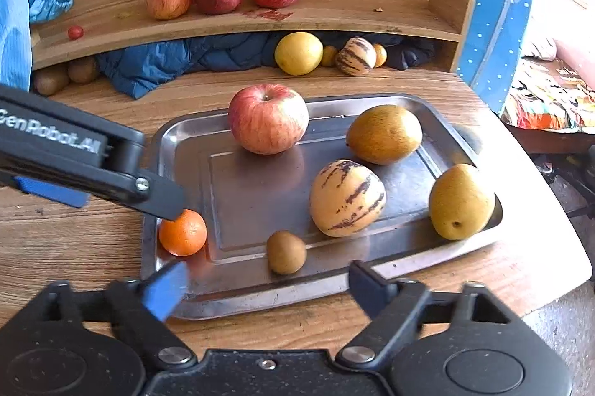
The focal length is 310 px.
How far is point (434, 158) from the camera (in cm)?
27.6
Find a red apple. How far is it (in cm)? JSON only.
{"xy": [266, 115], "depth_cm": 24.2}
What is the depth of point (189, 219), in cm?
20.5
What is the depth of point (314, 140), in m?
0.294
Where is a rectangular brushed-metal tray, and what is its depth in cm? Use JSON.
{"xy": [248, 196], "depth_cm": 25.1}
